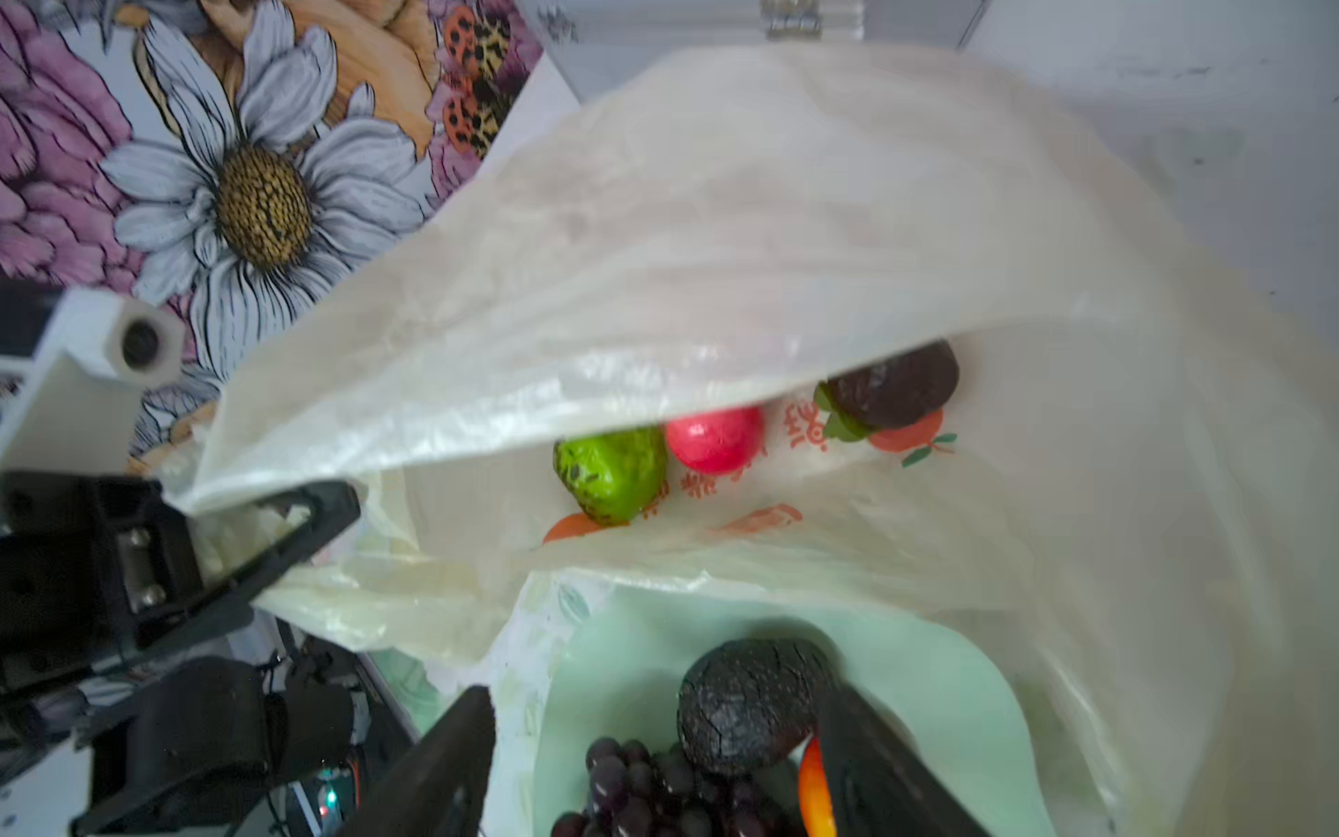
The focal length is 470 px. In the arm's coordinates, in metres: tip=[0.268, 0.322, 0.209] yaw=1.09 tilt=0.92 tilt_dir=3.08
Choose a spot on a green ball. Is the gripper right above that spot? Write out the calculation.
Green ball: at (612, 471)
Where the gripper would land: (804, 661)
Offset right in the image ~ -0.096 m
Offset up in the image ~ 0.095 m
Image right, in the arm's axes = (cos(yaw), sin(yaw)) = (cos(1.09), sin(1.09)) = (0.462, 0.887)
Image up, in the arm's axes = (-sin(yaw), cos(yaw)) = (-0.887, 0.462)
Move = offset right * image right + offset up * image up = -0.096 * (0.462, 0.887) + 0.095 * (-0.887, 0.462) = (-0.129, -0.041) m
Goal = tip + move = (0.268, 0.322) + (-0.129, -0.041) = (0.139, 0.281) m
Distance to move = sqrt((-0.129)**2 + (-0.041)**2) = 0.135 m
Lined up (within 0.02 m)? 0.135 >= 0.02, so no
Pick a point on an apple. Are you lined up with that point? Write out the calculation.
Apple: at (713, 438)
Where the gripper would land: (804, 661)
Offset right in the image ~ -0.035 m
Offset up in the image ~ 0.106 m
Image right, in the arm's axes = (cos(yaw), sin(yaw)) = (cos(1.09), sin(1.09)) = (0.462, 0.887)
Image up, in the arm's axes = (-sin(yaw), cos(yaw)) = (-0.887, 0.462)
Move = offset right * image right + offset up * image up = -0.035 * (0.462, 0.887) + 0.106 * (-0.887, 0.462) = (-0.110, 0.018) m
Goal = tip + move = (0.268, 0.322) + (-0.110, 0.018) = (0.158, 0.340) m
Distance to move = sqrt((-0.110)**2 + 0.018**2) = 0.111 m
Lined up (within 0.02 m)? 0.111 >= 0.02, so no
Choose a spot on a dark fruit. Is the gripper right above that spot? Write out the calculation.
Dark fruit: at (895, 388)
Where the gripper would land: (804, 661)
Offset right in the image ~ 0.058 m
Offset up in the image ~ 0.116 m
Image right, in the arm's axes = (cos(yaw), sin(yaw)) = (cos(1.09), sin(1.09)) = (0.462, 0.887)
Image up, in the arm's axes = (-sin(yaw), cos(yaw)) = (-0.887, 0.462)
Move = offset right * image right + offset up * image up = 0.058 * (0.462, 0.887) + 0.116 * (-0.887, 0.462) = (-0.076, 0.105) m
Goal = tip + move = (0.268, 0.322) + (-0.076, 0.105) = (0.192, 0.427) m
Distance to move = sqrt((-0.076)**2 + 0.105**2) = 0.130 m
Lined up (within 0.02 m)? 0.130 >= 0.02, so no
